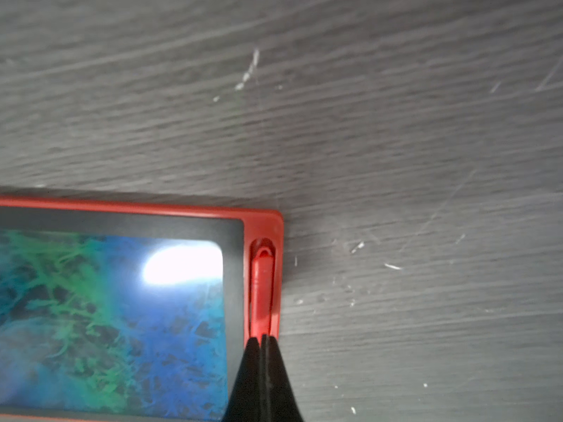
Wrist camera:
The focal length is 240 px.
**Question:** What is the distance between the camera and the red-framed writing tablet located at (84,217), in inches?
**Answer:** 3.4 in

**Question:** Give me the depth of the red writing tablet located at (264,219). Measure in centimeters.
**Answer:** 8.9 cm

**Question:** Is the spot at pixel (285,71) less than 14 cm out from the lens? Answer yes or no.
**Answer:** yes

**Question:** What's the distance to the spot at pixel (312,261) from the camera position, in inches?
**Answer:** 3.9 in

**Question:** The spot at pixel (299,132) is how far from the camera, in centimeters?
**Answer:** 7.9 cm

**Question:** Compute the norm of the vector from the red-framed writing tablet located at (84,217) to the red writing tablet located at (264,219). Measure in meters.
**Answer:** 0.070 m

